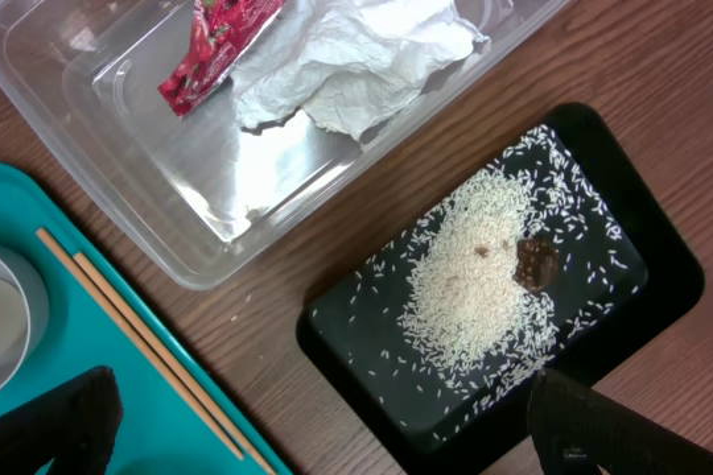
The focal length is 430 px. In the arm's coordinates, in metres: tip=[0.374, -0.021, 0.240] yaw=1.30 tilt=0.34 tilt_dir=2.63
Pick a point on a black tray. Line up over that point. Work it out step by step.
Black tray: at (664, 271)
Spot straight below the gripper: (298, 248)
Error right in the picture ~ 0.299 m
Error up in the picture ~ -0.018 m
Picture right, in the arm's axes = (cos(yaw), sin(yaw)) = (cos(1.30), sin(1.30)) = (0.267, 0.964)
Picture up, in the arm's axes = (-sin(yaw), cos(yaw)) = (-0.964, 0.267)
Move = error right * picture right + error up * picture up = 0.299 * (0.267, 0.964) + (-0.018) * (-0.964, 0.267) = (0.097, 0.283) m
Goal = tip + move = (0.374, -0.021) + (0.097, 0.283) = (0.471, 0.262) m
Distance to move = sqrt(0.097**2 + 0.283**2) = 0.299 m
Already lined up (within 0.02 m)? 0.299 >= 0.02, so no
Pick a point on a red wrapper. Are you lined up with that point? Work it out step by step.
Red wrapper: at (210, 48)
Spot straight below the gripper: (298, 248)
Error right in the picture ~ -0.060 m
Error up in the picture ~ 0.140 m
Picture right, in the arm's axes = (cos(yaw), sin(yaw)) = (cos(1.30), sin(1.30)) = (0.267, 0.964)
Picture up, in the arm's axes = (-sin(yaw), cos(yaw)) = (-0.964, 0.267)
Move = error right * picture right + error up * picture up = -0.060 * (0.267, 0.964) + 0.140 * (-0.964, 0.267) = (-0.151, -0.020) m
Goal = tip + move = (0.374, -0.021) + (-0.151, -0.020) = (0.223, -0.041) m
Distance to move = sqrt((-0.151)**2 + (-0.020)**2) = 0.152 m
Lined up (within 0.02 m)? 0.152 >= 0.02, so no
